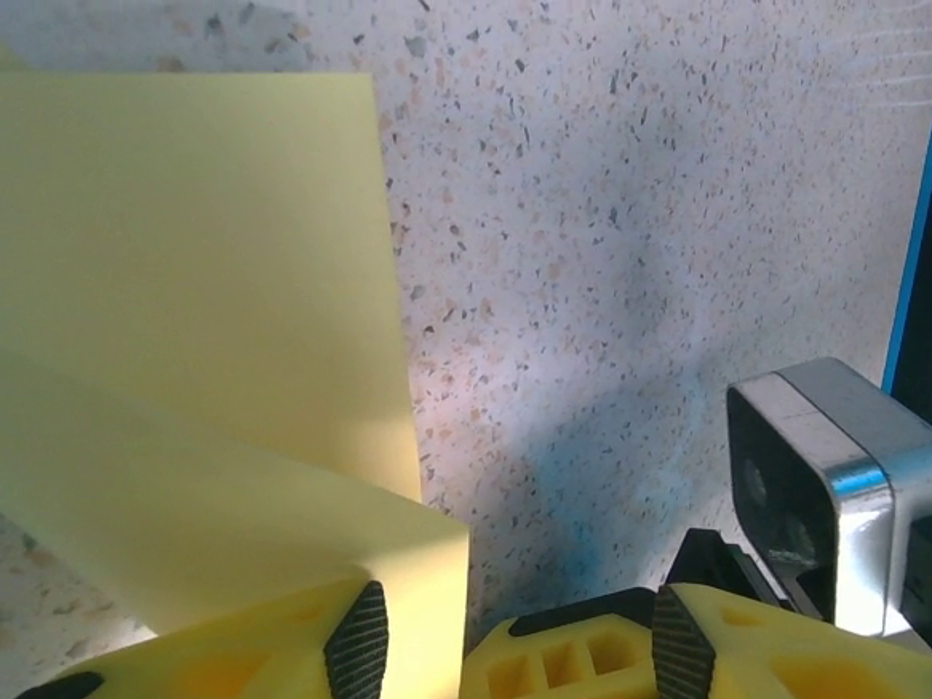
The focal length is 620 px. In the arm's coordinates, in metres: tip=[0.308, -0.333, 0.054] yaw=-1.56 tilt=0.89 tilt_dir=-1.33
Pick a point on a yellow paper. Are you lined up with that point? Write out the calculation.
Yellow paper: pixel (197, 264)
Where the gripper would land, going straight down: (459, 579)
Gap right in the picture ≈ -0.023 m
Gap up in the picture ≈ 0.051 m
Picture right, in the arm's axes = (cos(yaw), sin(yaw)) = (cos(-1.56), sin(-1.56)) = (0.011, -1.000)
Picture up, in the arm's axes = (-sin(yaw), cos(yaw)) = (1.000, 0.011)
Move = gap right × picture right + gap up × picture up = -0.023 × (0.011, -1.000) + 0.051 × (1.000, 0.011) = (0.051, 0.024) m
New position = tip + move = (0.308, -0.333) + (0.051, 0.024) = (0.359, -0.309) m
Distance to move = √(0.051² + 0.024²) = 0.056 m
Lined up (within 0.02 m)? 0.056 ≥ 0.02, so no
